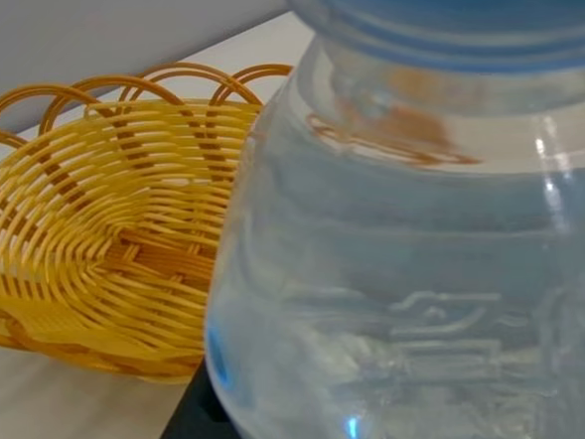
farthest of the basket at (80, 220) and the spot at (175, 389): The basket at (80, 220).
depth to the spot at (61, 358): 18.4 centimetres.
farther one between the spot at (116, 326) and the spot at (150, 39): The spot at (150, 39).
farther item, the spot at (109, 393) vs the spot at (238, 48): The spot at (238, 48).
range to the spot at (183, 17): 36.2 centimetres.
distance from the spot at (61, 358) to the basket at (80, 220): 8.0 centimetres.
